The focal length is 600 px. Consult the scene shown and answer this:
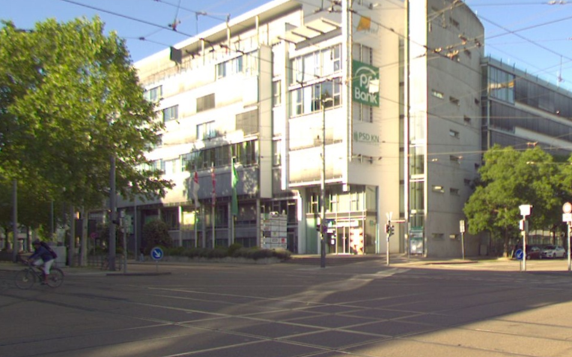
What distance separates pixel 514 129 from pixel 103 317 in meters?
61.7

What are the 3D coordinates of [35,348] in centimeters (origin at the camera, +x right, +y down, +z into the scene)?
(-348, 235, 892)

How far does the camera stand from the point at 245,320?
11604mm

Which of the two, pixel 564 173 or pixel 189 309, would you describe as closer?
pixel 189 309

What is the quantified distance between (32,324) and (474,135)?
5621 cm

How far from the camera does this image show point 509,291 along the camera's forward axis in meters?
17.4

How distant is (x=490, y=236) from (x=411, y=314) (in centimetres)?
5325

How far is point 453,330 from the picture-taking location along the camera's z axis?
9480 mm

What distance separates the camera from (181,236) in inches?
3186

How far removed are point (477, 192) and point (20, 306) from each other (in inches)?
1840

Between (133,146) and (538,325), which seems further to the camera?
(133,146)

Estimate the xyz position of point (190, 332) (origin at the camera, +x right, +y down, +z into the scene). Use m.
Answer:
(-1.56, 2.47, 10.08)

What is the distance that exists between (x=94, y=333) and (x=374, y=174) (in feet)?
156

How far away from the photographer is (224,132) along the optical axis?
234ft

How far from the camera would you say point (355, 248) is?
184 ft

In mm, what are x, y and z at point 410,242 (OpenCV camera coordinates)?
(11371, 5652, 53625)

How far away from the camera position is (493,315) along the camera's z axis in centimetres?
1125

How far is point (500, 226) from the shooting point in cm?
5645

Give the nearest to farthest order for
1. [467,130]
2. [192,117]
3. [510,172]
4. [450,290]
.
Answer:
[450,290], [510,172], [467,130], [192,117]

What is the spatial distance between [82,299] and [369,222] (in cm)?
4928

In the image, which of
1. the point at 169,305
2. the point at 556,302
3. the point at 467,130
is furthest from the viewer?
the point at 467,130

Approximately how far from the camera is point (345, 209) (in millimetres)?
57402
